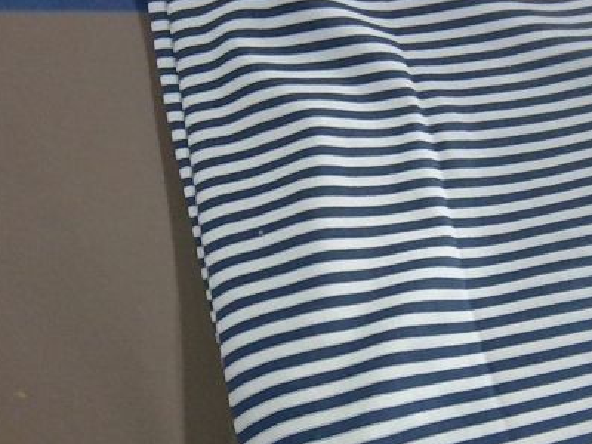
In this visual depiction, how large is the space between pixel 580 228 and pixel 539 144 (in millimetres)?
32

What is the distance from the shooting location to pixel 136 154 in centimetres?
20.5

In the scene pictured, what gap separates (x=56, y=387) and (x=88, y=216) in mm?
49

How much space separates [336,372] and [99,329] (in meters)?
0.066

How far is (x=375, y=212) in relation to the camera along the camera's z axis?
0.209 metres

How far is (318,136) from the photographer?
0.208m

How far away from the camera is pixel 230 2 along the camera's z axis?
0.225 meters

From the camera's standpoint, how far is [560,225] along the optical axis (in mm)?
228

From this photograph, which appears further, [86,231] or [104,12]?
[104,12]

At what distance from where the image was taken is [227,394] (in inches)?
7.35

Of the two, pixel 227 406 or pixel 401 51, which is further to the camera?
pixel 401 51

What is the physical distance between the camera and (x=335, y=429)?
0.175m

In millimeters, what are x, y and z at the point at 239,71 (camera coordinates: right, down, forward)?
(-18, -46, 215)

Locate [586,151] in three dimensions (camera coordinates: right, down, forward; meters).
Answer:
(0.099, -0.024, 0.239)

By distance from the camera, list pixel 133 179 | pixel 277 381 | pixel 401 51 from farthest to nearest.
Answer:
pixel 401 51 > pixel 133 179 > pixel 277 381

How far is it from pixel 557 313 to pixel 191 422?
0.117 meters

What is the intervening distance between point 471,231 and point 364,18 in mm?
79

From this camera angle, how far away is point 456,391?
195 mm

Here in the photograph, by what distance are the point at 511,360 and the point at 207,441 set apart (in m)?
0.094

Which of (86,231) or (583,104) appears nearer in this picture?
(86,231)

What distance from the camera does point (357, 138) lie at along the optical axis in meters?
0.216

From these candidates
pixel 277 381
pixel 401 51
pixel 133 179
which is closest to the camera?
pixel 277 381

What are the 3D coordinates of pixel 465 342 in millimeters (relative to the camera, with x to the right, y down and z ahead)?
(50, 36, 204)
